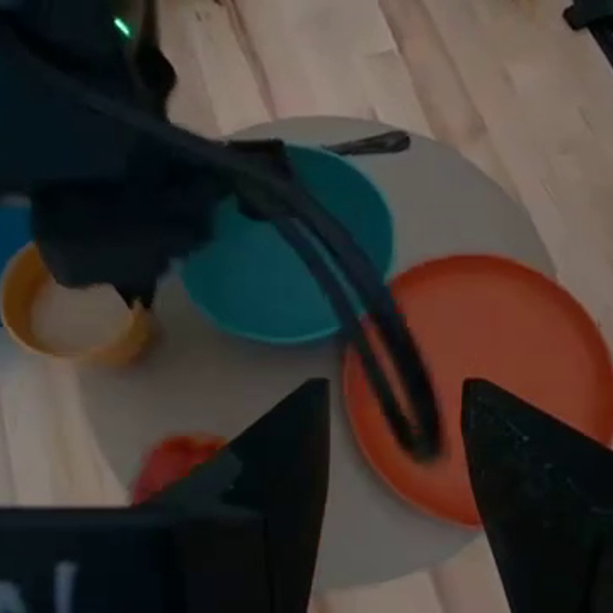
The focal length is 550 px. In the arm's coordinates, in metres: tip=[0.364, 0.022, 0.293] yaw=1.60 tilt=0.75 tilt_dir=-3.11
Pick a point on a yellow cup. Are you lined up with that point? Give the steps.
Yellow cup: at (65, 324)
Spot straight below the gripper: (372, 504)
Offset right in the image: about -0.203 m
Offset up in the image: about 0.107 m
Image right, in the arm's axes = (cos(yaw), sin(yaw)) = (cos(1.60), sin(1.60)) = (-0.029, 1.000)
Image up, in the arm's axes = (-sin(yaw), cos(yaw)) = (-1.000, -0.029)
Move = offset right * image right + offset up * image up = -0.203 * (-0.029, 1.000) + 0.107 * (-1.000, -0.029) = (-0.101, -0.206) m
Goal = tip + move = (0.364, 0.022) + (-0.101, -0.206) = (0.263, -0.184) m
Distance to move = sqrt((-0.101)^2 + (-0.206)^2) = 0.229 m
Lined up (within 0.02 m)? 0.229 >= 0.02, so no
